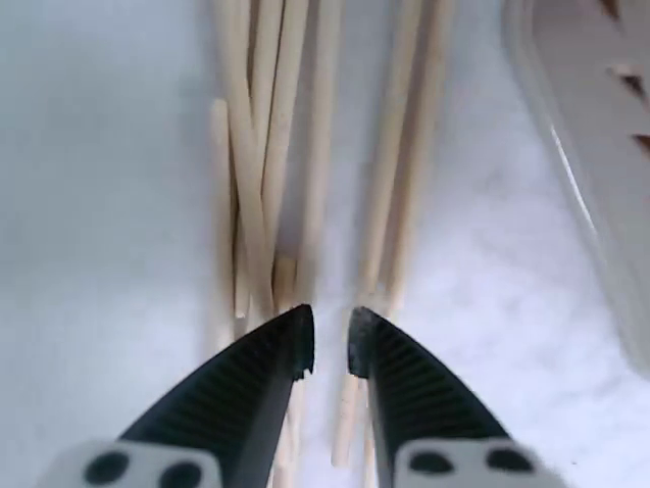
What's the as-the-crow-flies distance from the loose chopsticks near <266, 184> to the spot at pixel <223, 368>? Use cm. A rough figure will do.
about 6 centimeters
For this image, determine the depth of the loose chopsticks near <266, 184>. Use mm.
about 143 millimeters
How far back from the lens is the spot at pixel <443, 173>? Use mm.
about 149 millimeters
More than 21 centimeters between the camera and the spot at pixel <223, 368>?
nope
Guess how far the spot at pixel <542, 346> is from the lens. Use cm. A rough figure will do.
about 17 centimeters
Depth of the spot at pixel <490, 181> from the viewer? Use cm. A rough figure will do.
about 15 centimeters
